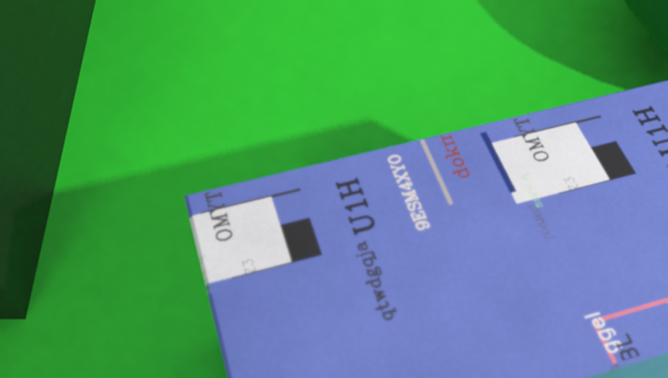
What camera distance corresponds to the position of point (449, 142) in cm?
18.4

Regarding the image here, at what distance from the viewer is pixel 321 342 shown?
0.514 ft

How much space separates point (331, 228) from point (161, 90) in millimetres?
142

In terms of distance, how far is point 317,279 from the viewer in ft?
0.539

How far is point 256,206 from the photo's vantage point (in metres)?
0.174

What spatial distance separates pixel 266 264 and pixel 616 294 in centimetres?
7.2

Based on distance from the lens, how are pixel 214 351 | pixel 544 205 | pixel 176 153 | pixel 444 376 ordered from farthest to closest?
1. pixel 176 153
2. pixel 214 351
3. pixel 544 205
4. pixel 444 376

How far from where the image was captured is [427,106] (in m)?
0.289

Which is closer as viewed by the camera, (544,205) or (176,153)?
(544,205)

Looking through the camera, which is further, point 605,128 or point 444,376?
point 605,128

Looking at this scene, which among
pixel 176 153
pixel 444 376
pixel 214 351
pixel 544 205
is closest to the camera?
pixel 444 376

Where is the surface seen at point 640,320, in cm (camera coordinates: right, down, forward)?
(6.1, 2.6, 16.0)

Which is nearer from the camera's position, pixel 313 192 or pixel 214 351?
pixel 313 192

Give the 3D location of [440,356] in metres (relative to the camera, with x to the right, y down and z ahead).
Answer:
(0.021, 0.032, 0.155)

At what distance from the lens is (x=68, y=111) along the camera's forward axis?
28.1 cm

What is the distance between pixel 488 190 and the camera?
17.7 cm

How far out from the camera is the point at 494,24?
312mm

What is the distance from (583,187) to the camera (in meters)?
0.178

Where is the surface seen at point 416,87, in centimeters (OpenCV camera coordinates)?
(3.0, -3.7, 29.3)

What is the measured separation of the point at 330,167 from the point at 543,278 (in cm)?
5.2

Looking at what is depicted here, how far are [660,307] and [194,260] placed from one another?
142 millimetres

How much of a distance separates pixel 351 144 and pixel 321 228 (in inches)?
4.35
